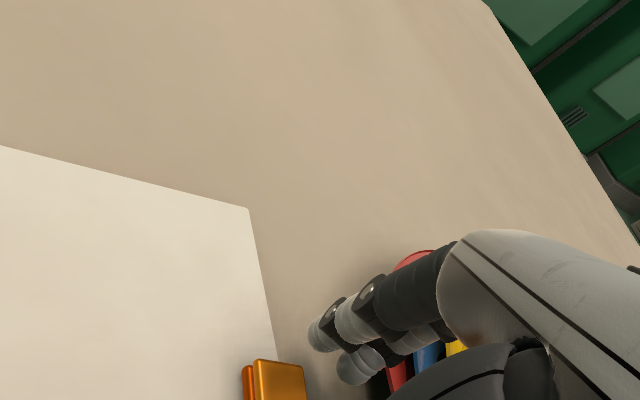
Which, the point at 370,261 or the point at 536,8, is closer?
the point at 370,261

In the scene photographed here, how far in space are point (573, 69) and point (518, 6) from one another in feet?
3.542

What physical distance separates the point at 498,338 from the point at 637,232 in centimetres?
520.6

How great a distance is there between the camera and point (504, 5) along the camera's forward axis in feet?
7.705

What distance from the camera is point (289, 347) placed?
0.731 feet

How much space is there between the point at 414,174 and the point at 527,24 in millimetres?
2385

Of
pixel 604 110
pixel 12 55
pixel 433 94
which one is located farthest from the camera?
pixel 604 110

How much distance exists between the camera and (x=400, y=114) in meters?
0.445

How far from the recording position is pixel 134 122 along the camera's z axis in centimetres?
23.4

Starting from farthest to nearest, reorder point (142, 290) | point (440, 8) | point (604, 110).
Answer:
1. point (604, 110)
2. point (440, 8)
3. point (142, 290)

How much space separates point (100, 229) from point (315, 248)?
0.365ft

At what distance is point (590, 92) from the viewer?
3385 mm

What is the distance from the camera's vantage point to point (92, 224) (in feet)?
0.615

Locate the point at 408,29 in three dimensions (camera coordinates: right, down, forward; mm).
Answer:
(97, -187, 599)

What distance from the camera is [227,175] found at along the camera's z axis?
25.6 cm

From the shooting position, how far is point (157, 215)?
0.686 feet

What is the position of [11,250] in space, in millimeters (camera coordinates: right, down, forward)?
(-93, 15, 164)

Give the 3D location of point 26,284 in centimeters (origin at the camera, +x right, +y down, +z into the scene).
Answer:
(-8.7, 2.5, 16.1)

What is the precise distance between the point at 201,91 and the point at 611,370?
0.246 m

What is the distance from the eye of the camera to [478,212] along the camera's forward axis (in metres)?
0.442

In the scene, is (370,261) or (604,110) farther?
(604,110)

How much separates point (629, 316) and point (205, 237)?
0.563 feet

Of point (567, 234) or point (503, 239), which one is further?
point (567, 234)
